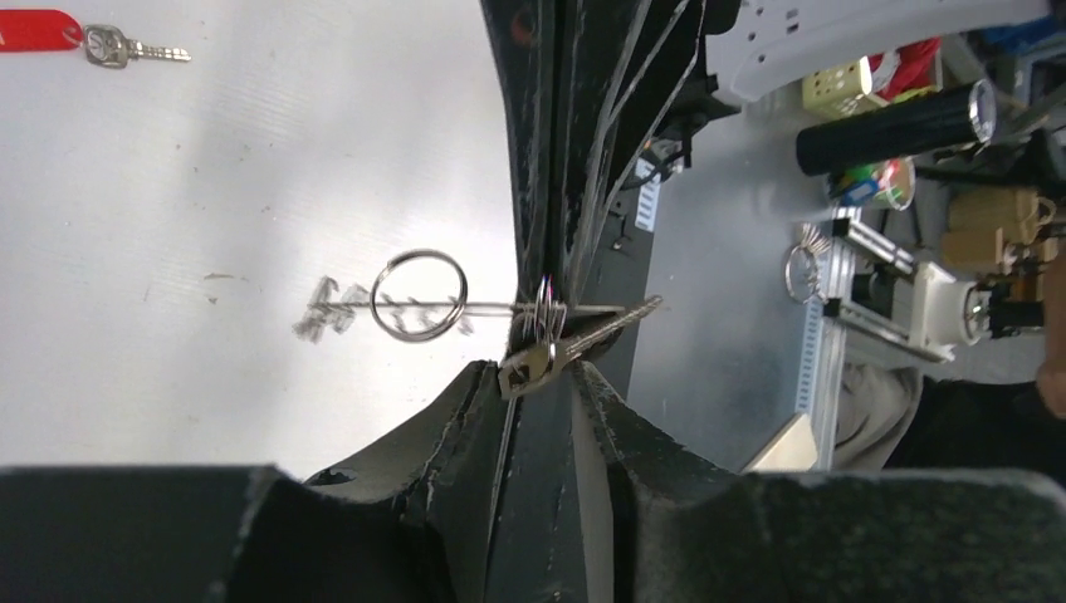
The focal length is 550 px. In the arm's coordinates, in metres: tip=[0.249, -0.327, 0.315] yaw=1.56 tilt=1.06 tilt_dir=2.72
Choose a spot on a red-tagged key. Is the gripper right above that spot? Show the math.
Red-tagged key: at (38, 30)
Where the gripper would land: (303, 347)
Offset right in the image: about -0.148 m
Offset up in the image: about 0.183 m
Image right, in the arm's axes = (cos(yaw), sin(yaw)) = (cos(1.56), sin(1.56)) = (0.011, 1.000)
Image up, in the arm's axes = (-sin(yaw), cos(yaw)) = (-1.000, 0.011)
Move = offset right * image right + offset up * image up = -0.148 * (0.011, 1.000) + 0.183 * (-1.000, 0.011) = (-0.185, -0.146) m
Target = tip + move = (0.249, -0.327) + (-0.185, -0.146) = (0.064, -0.473) m
Distance to move = sqrt((-0.185)^2 + (-0.146)^2) = 0.236 m
Lined up (within 0.02 m)? 0.236 >= 0.02, so no
